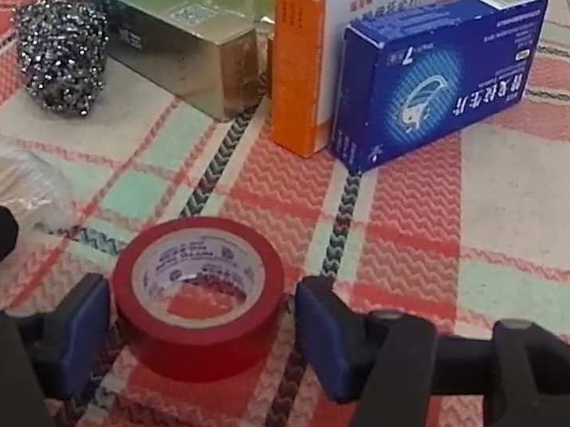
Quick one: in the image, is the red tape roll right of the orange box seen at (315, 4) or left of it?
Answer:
left
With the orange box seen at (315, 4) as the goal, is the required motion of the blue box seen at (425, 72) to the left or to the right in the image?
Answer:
left
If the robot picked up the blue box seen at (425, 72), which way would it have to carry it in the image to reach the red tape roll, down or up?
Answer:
down
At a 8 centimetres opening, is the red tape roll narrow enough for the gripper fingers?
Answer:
yes
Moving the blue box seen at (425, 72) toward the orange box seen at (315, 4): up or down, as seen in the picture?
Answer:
up
